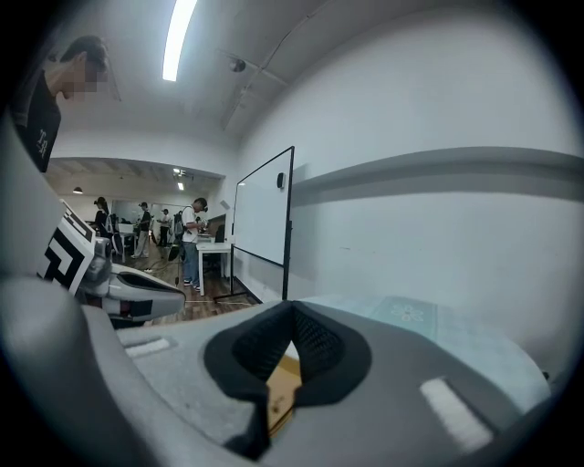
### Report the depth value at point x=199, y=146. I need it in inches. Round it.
Its depth is about 84 in.

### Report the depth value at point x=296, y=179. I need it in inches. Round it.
Its depth is about 45 in.

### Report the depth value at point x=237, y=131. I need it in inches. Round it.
Its depth is about 97 in.

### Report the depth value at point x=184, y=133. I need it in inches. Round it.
Its depth is about 75 in.

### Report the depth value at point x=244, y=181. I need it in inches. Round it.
Its depth is about 66 in.

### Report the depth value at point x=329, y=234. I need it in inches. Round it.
Its depth is about 41 in.

